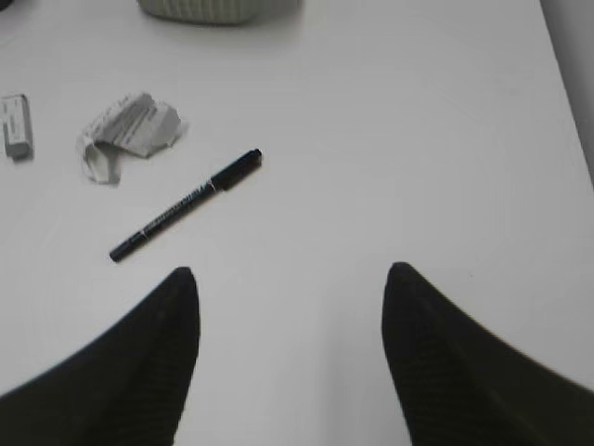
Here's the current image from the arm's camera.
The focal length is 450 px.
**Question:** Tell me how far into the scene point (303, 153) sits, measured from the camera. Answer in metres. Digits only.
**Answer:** 0.384

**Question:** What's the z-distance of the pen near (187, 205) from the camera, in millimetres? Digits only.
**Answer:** 348

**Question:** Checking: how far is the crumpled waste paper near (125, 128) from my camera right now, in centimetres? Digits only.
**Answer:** 35.1

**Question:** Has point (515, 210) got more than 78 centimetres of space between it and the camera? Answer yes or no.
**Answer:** No.

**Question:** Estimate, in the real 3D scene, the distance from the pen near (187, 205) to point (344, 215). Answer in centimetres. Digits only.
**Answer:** 12.3

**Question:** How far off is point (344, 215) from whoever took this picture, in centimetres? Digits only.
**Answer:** 36.3

